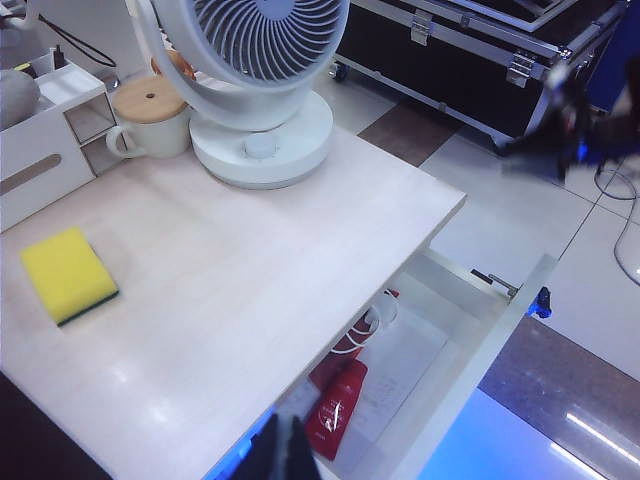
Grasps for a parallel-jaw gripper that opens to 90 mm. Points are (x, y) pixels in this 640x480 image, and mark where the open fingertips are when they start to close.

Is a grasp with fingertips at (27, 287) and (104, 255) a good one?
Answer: Yes

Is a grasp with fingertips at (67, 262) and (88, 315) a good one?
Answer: No

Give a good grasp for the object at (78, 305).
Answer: [[31, 298], [110, 258]]

